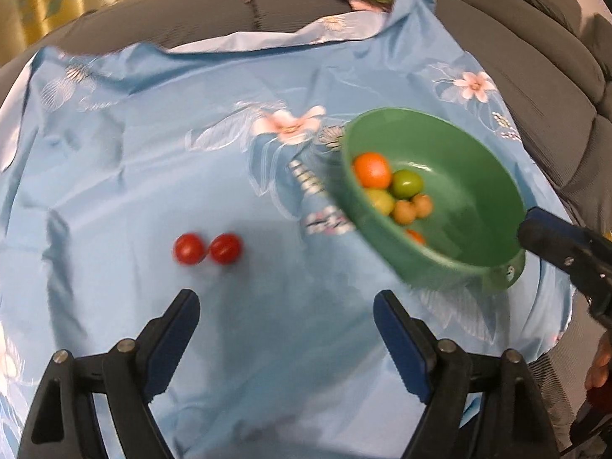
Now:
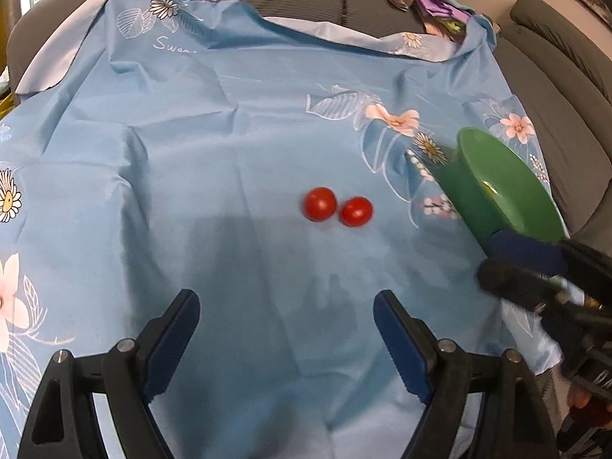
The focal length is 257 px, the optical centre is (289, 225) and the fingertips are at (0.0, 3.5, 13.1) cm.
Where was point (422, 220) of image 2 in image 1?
[307, 240]
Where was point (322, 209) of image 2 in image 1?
[186, 255]
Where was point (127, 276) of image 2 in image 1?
[54, 336]
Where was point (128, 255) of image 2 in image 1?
[53, 321]
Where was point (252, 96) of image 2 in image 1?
[141, 150]
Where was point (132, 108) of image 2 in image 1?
[57, 185]
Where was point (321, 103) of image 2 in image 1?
[202, 135]
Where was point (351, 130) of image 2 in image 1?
[238, 154]
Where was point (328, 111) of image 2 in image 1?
[212, 141]
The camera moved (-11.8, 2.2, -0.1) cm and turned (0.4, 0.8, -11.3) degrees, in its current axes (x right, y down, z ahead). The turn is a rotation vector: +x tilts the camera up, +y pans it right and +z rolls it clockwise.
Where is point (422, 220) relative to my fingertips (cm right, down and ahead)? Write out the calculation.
Match in image 1: (307, 240)
Lens distortion: too large to triangulate
Estimated depth ≈ 22.7 cm
Right of the camera ≈ 12.9 cm
Down from the camera ≈ -0.5 cm
From the fingertips = (right, down, depth) - fingertips = (12.9, -0.5, 22.7) - (0.0, 3.5, 13.1) = (12.9, -4.0, 9.6) cm
Is that point where the fingertips would close? no
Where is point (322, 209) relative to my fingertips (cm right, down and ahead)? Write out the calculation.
Match in image 1: (186, 255)
Lens distortion: small
Corrected for the turn = (186, 255) rotated by (-0.4, -0.8, 11.3) degrees = (178, 236)
Disparity in x = 178 - 322 = -144 px
Pixels from centre = 178 - 289 = -111 px
Depth = (focal length * move right - pixels from centre * move ahead) / disparity = (257 * (-11.8) - (-111) * (-0.1)) / (-144) = (-3032.6 - 11.1) / (-144) = -3043.7 / (-144) = 21.1 cm
Right of the camera = (x - centre x) * depth / focal length = (322 - 289) * 21.1 / 257 = 2.7 cm
Down from the camera = (y - centre y) * depth / focal length = (209 - 225) * 21.1 / 257 = -1.3 cm
From the fingertips = (right, down, depth) - fingertips = (2.7, -1.3, 21.1) - (0.0, 3.5, 13.1) = (2.7, -4.8, 8.0) cm
Is that point where the fingertips would close? no
